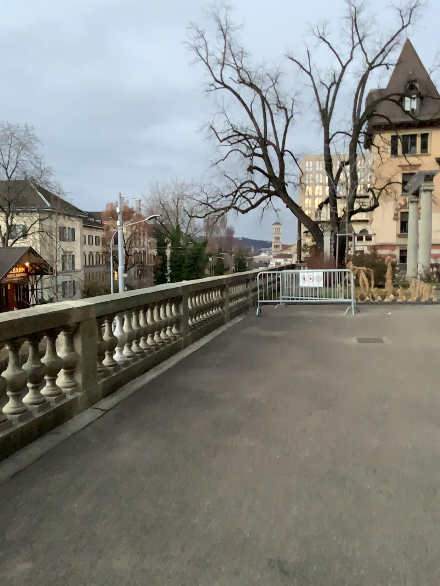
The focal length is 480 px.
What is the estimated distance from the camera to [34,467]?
3.53 meters

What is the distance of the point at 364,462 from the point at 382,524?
2.61 ft

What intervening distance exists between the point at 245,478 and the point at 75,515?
1106mm

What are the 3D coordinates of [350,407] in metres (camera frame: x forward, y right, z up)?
(4.62, 1.25, -1.15)

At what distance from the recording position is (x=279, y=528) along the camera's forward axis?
2670mm

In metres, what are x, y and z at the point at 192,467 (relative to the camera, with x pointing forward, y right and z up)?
(3.49, -0.19, -1.30)

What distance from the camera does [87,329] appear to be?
486cm

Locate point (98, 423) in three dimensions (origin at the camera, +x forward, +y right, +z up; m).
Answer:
(4.43, -1.10, -1.25)

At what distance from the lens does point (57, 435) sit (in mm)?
4117

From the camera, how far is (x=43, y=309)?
406cm

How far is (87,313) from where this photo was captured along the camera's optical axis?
482cm

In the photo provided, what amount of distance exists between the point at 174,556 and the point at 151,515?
0.43m

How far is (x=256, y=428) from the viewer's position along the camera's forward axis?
13.8ft

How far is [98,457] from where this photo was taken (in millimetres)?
3688

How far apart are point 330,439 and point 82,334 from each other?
2.55 meters

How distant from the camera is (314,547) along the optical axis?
249 centimetres
